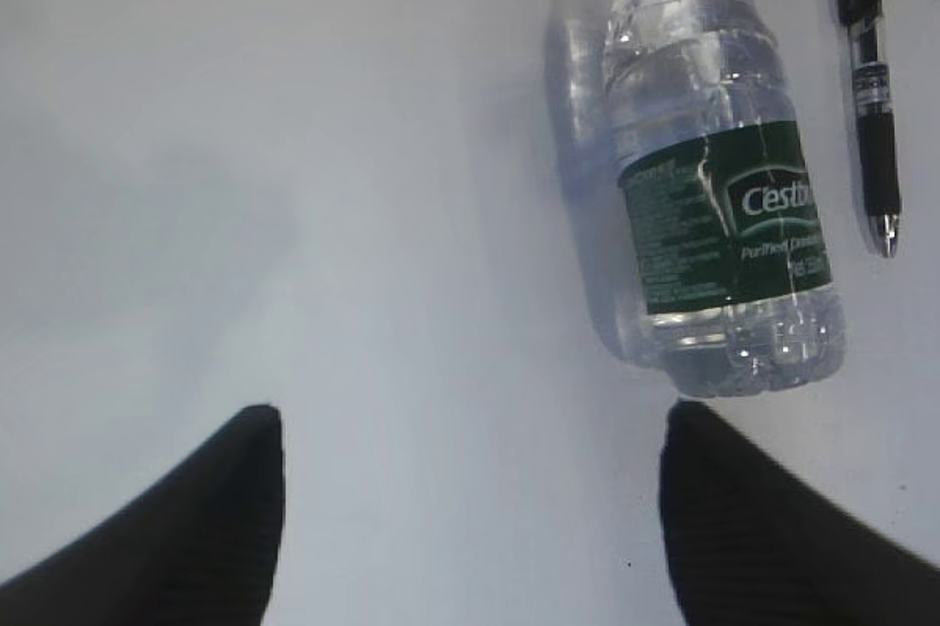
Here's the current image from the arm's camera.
in-plane offset from the gripper axis to the pen at [876, 140] ... right by 154 millimeters and up by 8 millimeters
the bottle at [744, 320] L-R distance from jaws ... right by 86 millimeters
TCP approach distance the pen at [876, 140] ... 188 millimeters
forward reach from the gripper tips to the bottle at [744, 320] ... 117 millimeters
